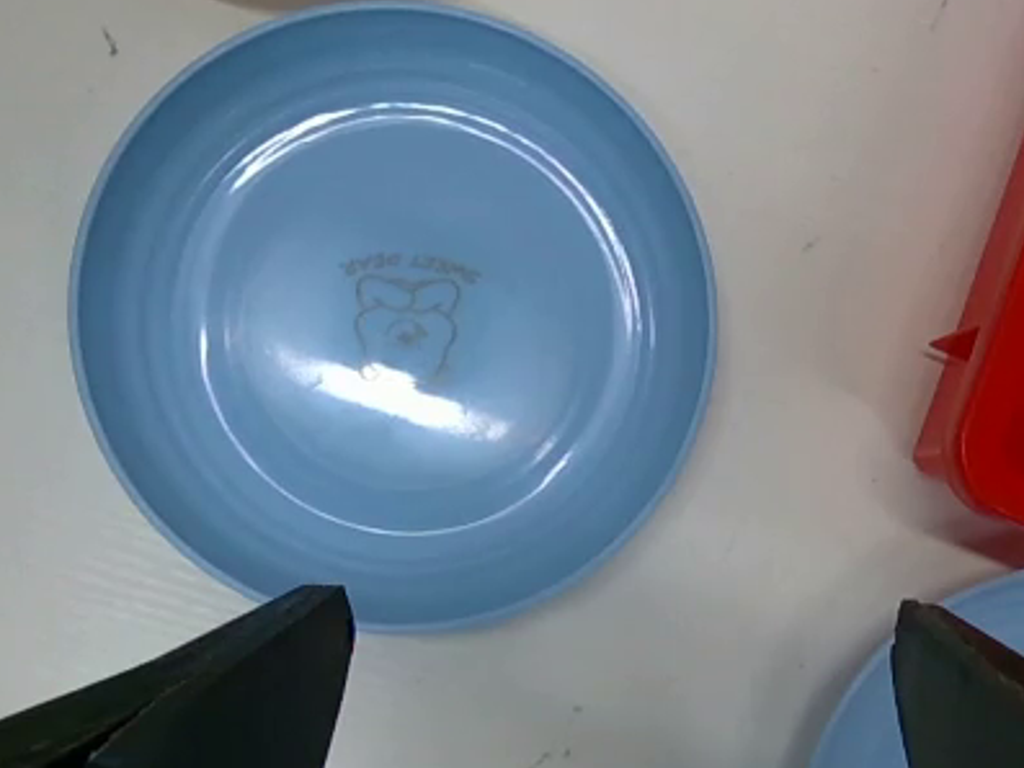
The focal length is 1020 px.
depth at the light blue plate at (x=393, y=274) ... 13 inches
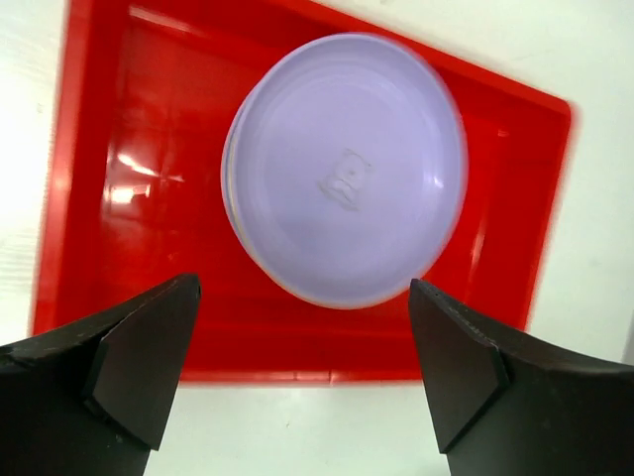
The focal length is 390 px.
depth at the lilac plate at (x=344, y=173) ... 12 inches
